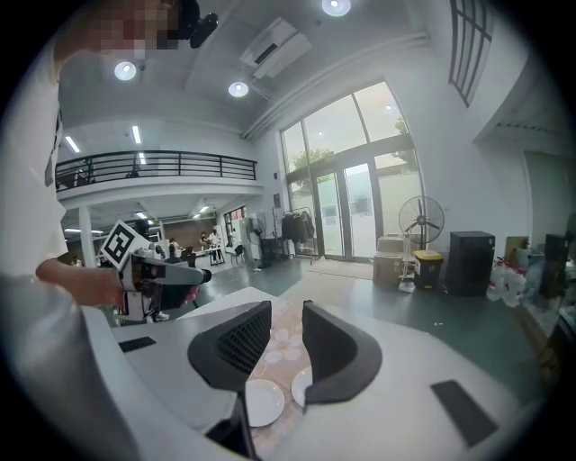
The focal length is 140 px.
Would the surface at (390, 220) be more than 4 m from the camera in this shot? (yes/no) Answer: No.
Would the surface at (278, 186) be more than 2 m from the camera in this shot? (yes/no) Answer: Yes.
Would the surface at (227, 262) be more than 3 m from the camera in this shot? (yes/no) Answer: Yes.
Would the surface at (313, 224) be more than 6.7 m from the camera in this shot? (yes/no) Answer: No.
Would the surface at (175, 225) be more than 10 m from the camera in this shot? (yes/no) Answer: No.
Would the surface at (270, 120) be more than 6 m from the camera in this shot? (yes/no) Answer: No.
